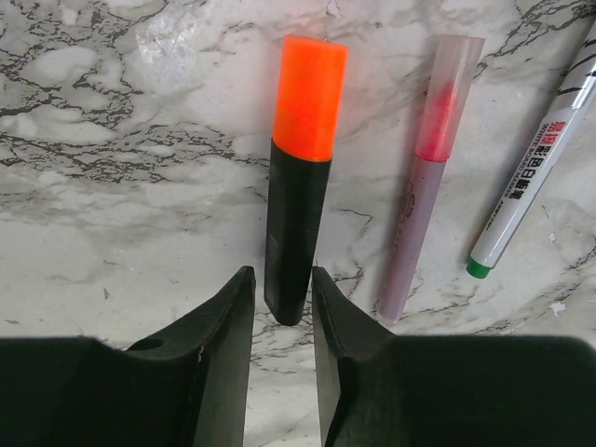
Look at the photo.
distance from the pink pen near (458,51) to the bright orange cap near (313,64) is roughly 5 centimeters
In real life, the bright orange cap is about 3 centimeters long.
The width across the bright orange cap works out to 2 centimeters.
